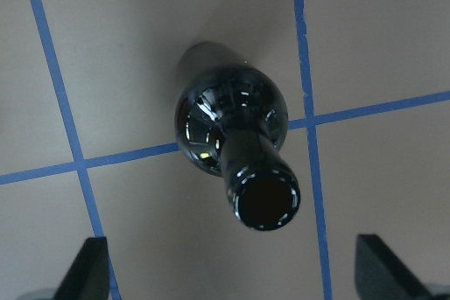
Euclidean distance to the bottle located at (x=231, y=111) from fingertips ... 8.8 cm
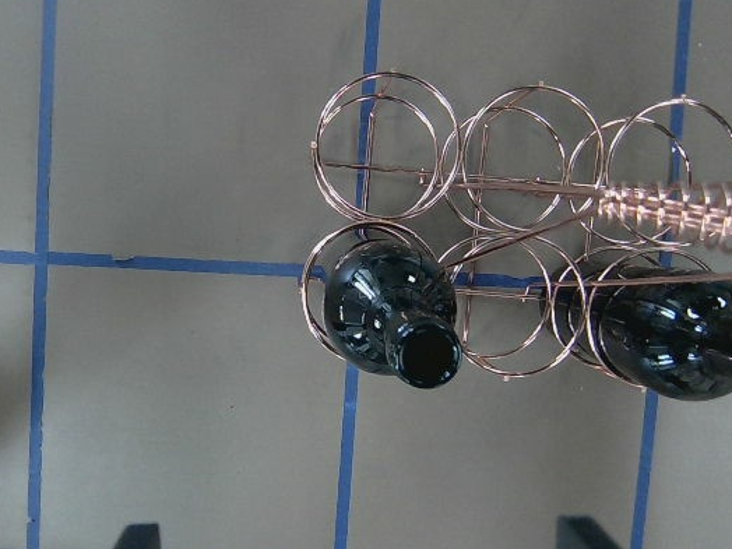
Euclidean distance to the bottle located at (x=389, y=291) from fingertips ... 18.1 cm
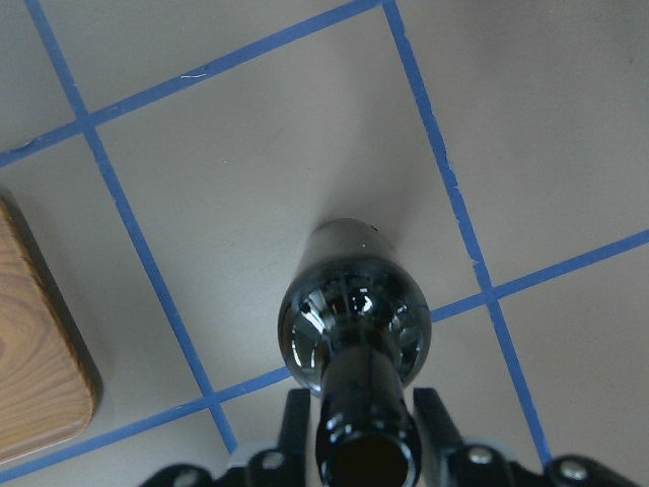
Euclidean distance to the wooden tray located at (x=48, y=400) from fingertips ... 34.2 cm
